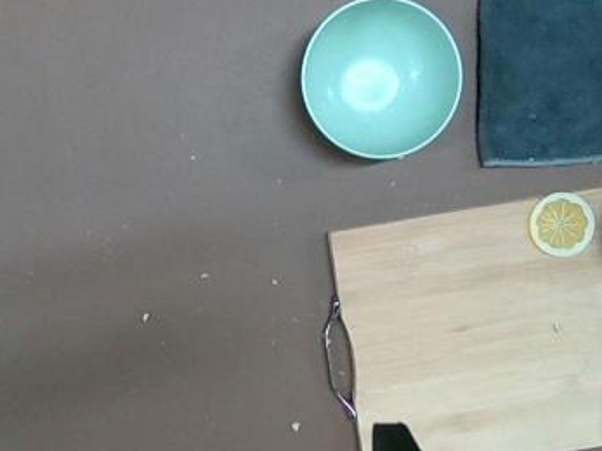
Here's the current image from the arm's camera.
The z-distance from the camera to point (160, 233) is 60.0 cm.
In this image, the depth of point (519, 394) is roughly 64.5 cm.
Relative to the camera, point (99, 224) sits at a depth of 59.3 cm.
